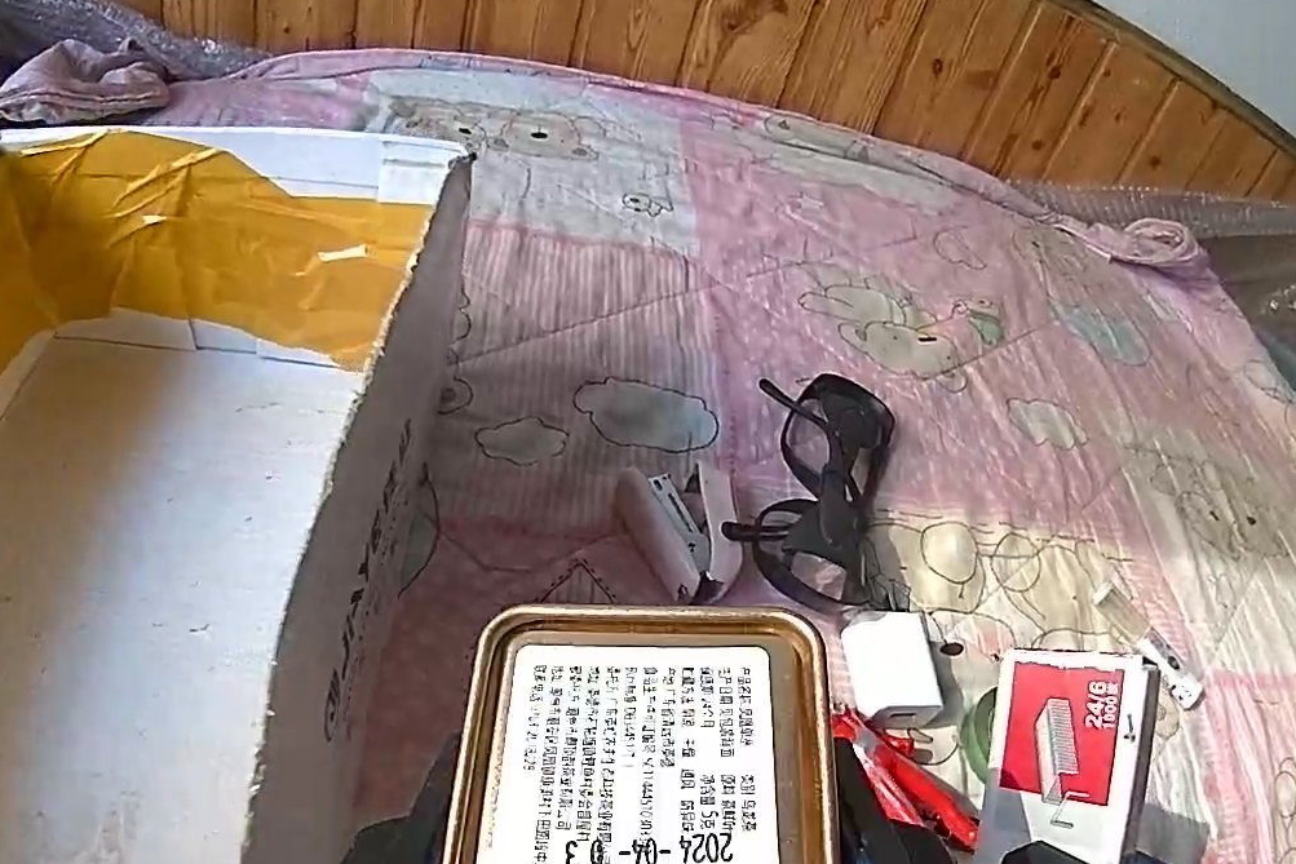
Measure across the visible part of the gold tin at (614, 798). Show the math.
Real size: about 4.6 cm
Edges: (453, 796), (833, 801)
Apparent size = sqrt((833 - 453)^2 + (801 - 796)^2) = 380 px
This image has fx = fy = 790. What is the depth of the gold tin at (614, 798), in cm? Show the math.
Depth = focal length * real size / apparent size = 790 * 4.6 / 380 = 9.6 cm
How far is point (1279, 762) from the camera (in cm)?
33.8
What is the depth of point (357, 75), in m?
0.524
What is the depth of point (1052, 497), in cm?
41.1
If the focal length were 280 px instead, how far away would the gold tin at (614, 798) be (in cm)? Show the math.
Depth = focal length * real size / apparent size = 280 * 4.6 / 380 = 3.4 cm
